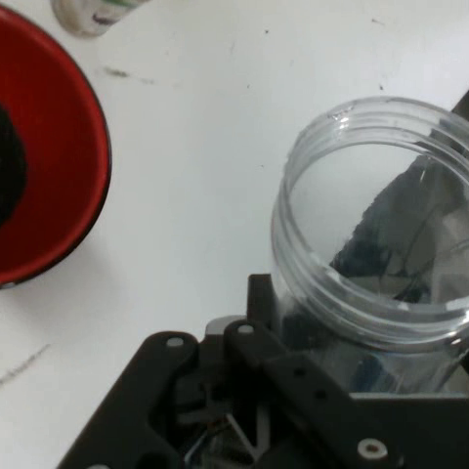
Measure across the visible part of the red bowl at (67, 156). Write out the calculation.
Actual span ≈ 14.1 cm
Edges: (30, 22), (30, 277)
Span in pixels = 277 − 22 = 255 px
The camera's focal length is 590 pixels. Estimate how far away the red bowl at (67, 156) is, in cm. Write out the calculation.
Distance from the camera = focal length × actual span / span in pixels = 590 × 14.1 / 255 = 32.6 cm
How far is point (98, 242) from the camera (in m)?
0.408
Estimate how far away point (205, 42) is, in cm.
48.1
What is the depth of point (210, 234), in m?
0.470
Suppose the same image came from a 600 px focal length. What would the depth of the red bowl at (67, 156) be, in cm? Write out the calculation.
Distance from the camera = focal length × actual span / span in pixels = 600 × 14.1 / 255 = 33.2 cm
